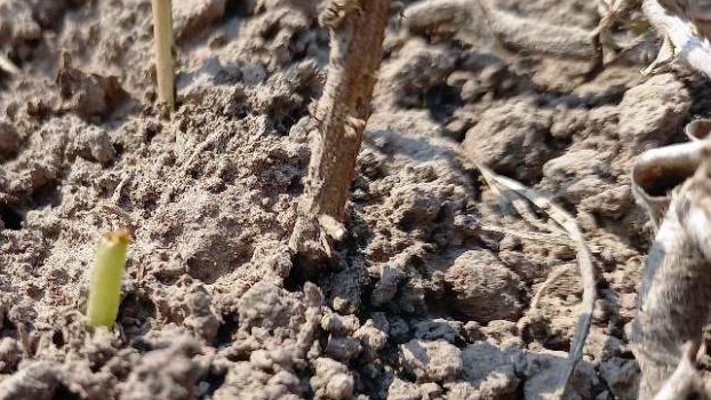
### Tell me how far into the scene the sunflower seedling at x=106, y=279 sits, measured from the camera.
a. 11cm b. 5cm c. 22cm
c. 22cm

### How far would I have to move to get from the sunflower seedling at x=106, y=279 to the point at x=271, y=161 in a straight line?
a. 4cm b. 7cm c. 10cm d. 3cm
b. 7cm

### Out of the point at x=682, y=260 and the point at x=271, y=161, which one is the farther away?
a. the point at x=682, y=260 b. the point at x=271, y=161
b. the point at x=271, y=161

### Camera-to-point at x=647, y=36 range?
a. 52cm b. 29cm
b. 29cm

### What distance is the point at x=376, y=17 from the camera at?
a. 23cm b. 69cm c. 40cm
a. 23cm

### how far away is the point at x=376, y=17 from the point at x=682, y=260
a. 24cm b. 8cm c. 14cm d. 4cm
b. 8cm

